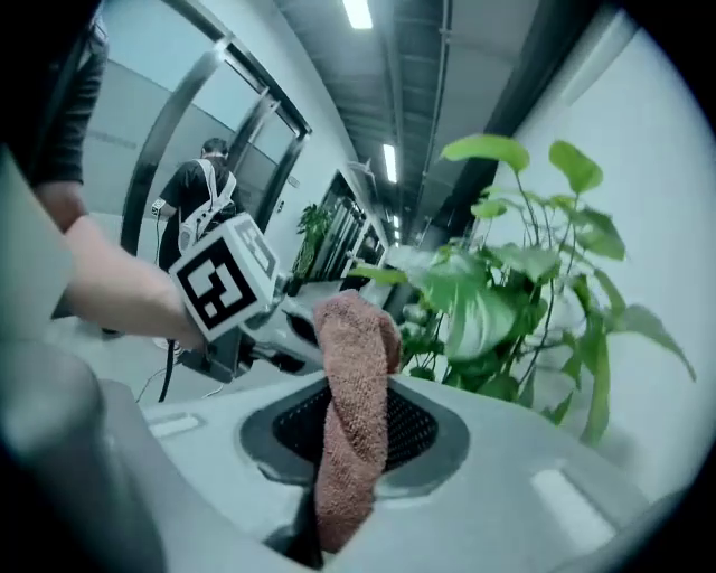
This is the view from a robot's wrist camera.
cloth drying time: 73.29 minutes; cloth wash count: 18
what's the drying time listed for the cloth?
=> 73.29 minutes
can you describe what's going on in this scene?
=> it's a fisheye view of an indoor corridor with strip lights on the ceiling and leafy green plants on the right. a reddish-brown cloth hangs in front of a pale surface with a dark mesh-lined opening, and an arm reaches in from the left next to a cube with a black and white marker. farther back, someone in dark clothes with white straps on their back is facing away.
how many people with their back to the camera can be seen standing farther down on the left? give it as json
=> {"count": 1}
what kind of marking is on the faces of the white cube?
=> it has a blocky black and white square pattern, like a fiducial marker.
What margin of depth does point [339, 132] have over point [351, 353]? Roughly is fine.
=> 2.3 m.
